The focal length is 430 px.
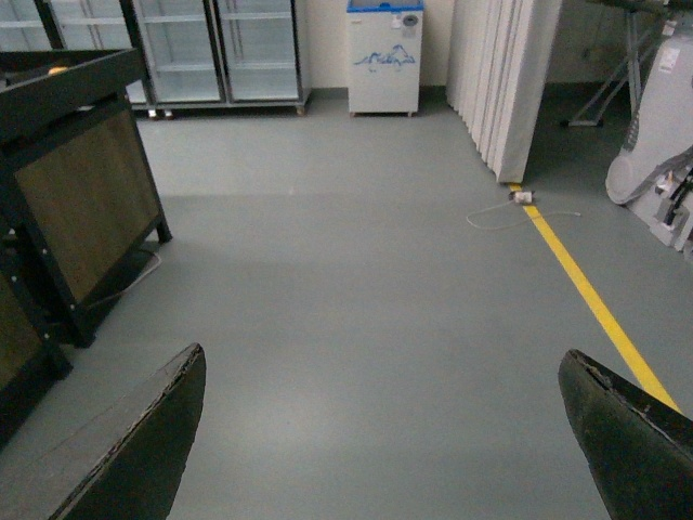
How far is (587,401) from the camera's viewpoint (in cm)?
8.9

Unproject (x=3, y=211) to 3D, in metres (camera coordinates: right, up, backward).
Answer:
(-0.771, 0.120, -0.959)

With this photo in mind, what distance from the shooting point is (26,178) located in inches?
39.85

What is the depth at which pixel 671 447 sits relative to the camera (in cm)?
7.0

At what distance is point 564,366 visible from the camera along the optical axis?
99mm

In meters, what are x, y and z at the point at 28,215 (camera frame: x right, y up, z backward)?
(-0.754, 0.119, -1.012)

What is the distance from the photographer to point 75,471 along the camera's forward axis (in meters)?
0.063

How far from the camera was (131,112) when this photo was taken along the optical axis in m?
1.476

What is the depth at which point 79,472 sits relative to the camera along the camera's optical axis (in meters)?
0.063

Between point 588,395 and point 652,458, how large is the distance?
17 millimetres

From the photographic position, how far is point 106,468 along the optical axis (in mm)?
65

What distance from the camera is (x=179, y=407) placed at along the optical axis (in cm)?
8.5

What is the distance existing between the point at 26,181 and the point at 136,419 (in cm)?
120.7

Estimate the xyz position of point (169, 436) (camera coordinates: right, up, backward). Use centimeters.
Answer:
(-3.4, -3.3, -8.2)
